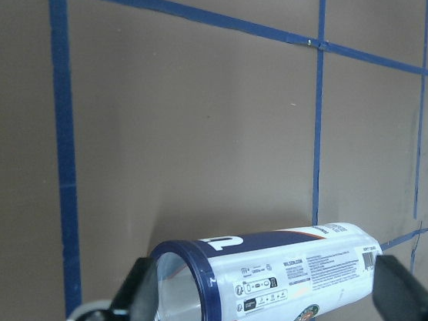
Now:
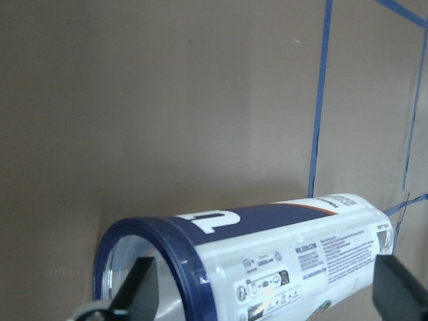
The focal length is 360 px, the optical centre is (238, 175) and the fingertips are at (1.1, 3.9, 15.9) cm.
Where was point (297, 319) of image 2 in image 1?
[287, 314]
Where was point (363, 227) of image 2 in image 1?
[349, 249]
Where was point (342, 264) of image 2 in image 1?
[326, 276]
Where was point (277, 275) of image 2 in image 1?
[267, 280]
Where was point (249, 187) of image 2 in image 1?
[258, 217]
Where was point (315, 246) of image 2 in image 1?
[301, 262]
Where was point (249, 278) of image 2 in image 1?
[245, 281]
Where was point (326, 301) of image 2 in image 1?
[313, 304]
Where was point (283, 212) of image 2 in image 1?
[278, 236]
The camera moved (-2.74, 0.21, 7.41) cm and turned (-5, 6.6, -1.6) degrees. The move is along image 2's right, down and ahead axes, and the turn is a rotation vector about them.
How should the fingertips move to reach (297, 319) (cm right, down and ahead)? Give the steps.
Same point in image 1: (287, 314)
Lens distortion: small
With the camera's turn undone = (287, 314) rotated by (5, -6.6, 1.6) degrees = (241, 279)
Parallax in x = 241 - 297 = -56 px
Pixels from centre = 241 - 238 = 3 px
Depth = (focal length * move right - pixels from centre * move ahead) / parallax = (360 * (-2.74) - 3 * 7.41) / (-56) = (-986.4 - 22.23) / (-56) = -1008.63 / (-56) = 18.0 cm
Right of the camera = (x - centre x) * depth / focal length = (297 - 238) * 18.0 / 360 = 3.0 cm
Down from the camera = (y - centre y) * depth / focal length = (319 - 175) * 18.0 / 360 = 7.2 cm
Offset = (right, down, depth) - fingertips = (3.0, 7.2, 18.0) - (1.1, 3.9, 15.9) = (1.9, 3.3, 2.1) cm
Is that point where the fingertips would close? no
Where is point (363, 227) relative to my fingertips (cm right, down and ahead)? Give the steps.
Same point in image 1: (349, 249)
Lens distortion: small
With the camera's turn undone = (349, 249) rotated by (5, -6.6, 1.6) degrees = (302, 218)
Parallax in x = 302 - 363 = -61 px
Pixels from centre = 302 - 238 = 64 px
Depth = (focal length * move right - pixels from centre * move ahead) / parallax = (360 * (-2.74) - 64 * 7.41) / (-61) = (-986.4 - 474.24) / (-61) = -1460.64 / (-61) = 23.9 cm
Right of the camera = (x - centre x) * depth / focal length = (363 - 238) * 23.9 / 360 = 8.3 cm
Down from the camera = (y - centre y) * depth / focal length = (227 - 175) * 23.9 / 360 = 3.5 cm
Offset = (right, down, depth) - fingertips = (8.3, 3.5, 23.9) - (1.1, 3.9, 15.9) = (7.2, -0.4, 8.0) cm
Is that point where the fingertips would close? no
